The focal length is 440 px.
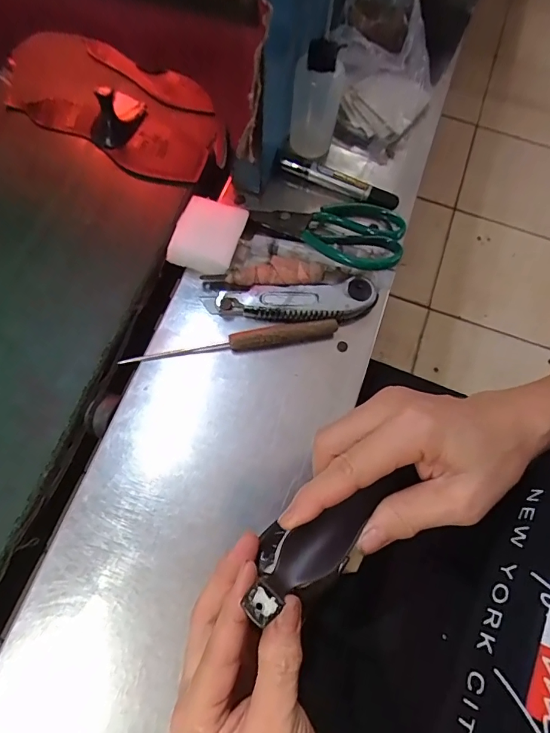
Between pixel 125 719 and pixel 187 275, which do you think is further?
pixel 187 275

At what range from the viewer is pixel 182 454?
14.58 inches

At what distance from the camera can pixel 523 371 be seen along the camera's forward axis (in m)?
1.249

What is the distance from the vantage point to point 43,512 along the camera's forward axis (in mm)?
372

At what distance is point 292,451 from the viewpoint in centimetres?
38.7

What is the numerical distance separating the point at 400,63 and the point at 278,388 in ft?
1.232

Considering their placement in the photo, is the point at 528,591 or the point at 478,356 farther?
the point at 478,356

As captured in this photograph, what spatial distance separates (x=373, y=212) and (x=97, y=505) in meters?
0.385

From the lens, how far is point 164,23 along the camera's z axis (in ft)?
1.097

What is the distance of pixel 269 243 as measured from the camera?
1.390 ft

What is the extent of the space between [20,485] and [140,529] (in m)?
0.116

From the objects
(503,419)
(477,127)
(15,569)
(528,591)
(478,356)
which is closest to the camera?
(528,591)

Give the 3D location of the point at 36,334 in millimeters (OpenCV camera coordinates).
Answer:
(-234, -31, 429)

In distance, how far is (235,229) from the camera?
42.8 centimetres

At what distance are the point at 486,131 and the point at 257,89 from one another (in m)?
1.573

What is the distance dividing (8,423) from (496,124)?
1789mm

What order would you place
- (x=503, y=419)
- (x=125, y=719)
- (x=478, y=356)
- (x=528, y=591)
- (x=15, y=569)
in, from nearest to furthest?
(x=528, y=591)
(x=503, y=419)
(x=125, y=719)
(x=15, y=569)
(x=478, y=356)

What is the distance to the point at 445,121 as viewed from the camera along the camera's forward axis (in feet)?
5.392

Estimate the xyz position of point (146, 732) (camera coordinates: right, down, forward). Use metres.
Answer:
(-0.091, 0.257, 0.307)

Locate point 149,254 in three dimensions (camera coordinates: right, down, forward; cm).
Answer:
(-13.0, -11.6, 45.1)

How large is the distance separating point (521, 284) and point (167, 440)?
4.236 ft

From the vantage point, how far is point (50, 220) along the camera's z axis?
18.45 inches

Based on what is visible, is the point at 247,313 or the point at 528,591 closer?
the point at 528,591
